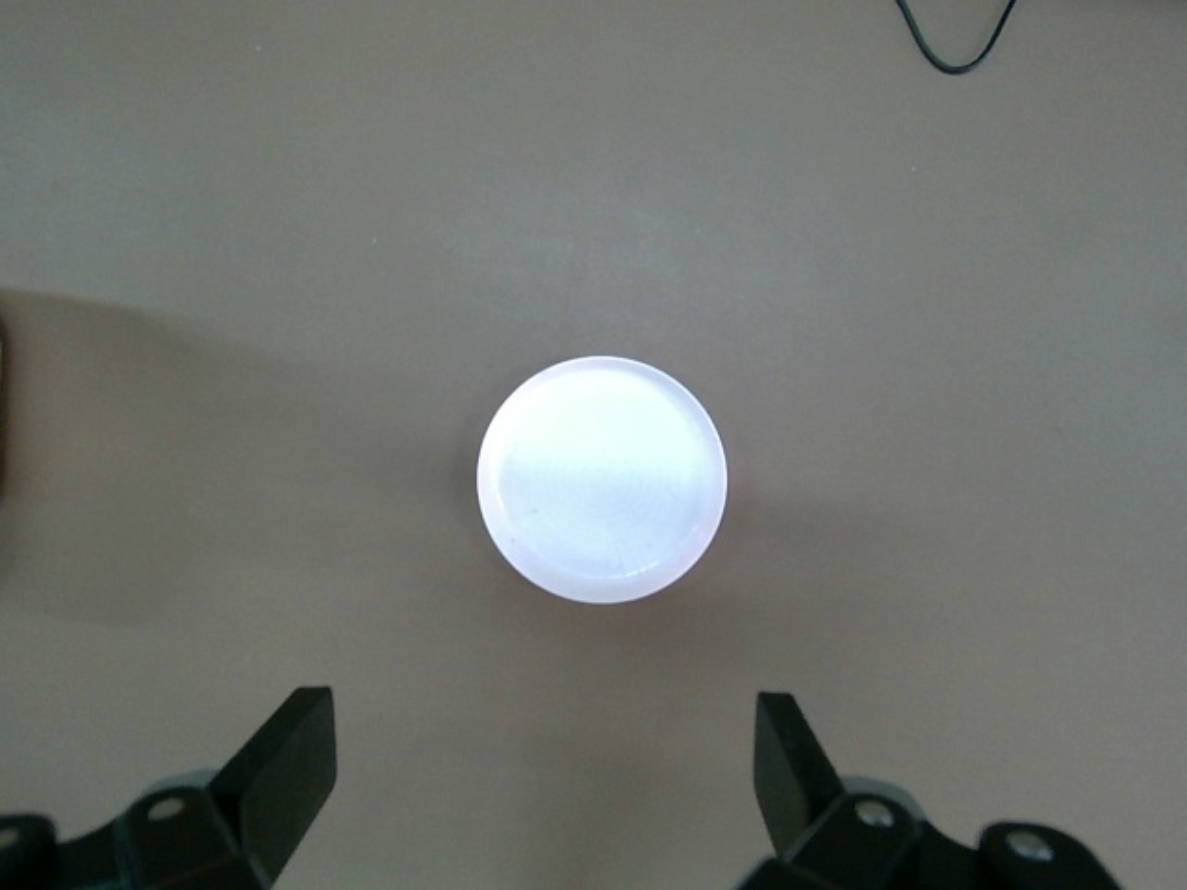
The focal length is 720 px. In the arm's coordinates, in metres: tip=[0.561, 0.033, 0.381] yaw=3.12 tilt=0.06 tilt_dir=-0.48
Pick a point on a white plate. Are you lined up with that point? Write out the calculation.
White plate: at (599, 458)
Where the gripper would land: (605, 480)
Gap right in the image: about -0.004 m
Gap up in the image: about 0.017 m
Image right, in the arm's axes = (cos(yaw), sin(yaw)) = (cos(3.12), sin(3.12)) = (-1.000, 0.022)
Image up, in the arm's axes = (-sin(yaw), cos(yaw)) = (-0.022, -1.000)
Move = gap right * image right + gap up * image up = -0.004 * (-1.000, 0.022) + 0.017 * (-0.022, -1.000) = (0.004, -0.017) m
Goal = tip + move = (0.561, 0.033) + (0.004, -0.017) = (0.565, 0.016) m
Distance to move = sqrt(0.004^2 + (-0.017)^2) = 0.017 m
Lined up (within 0.02 m)? 0.017 < 0.02, so yes
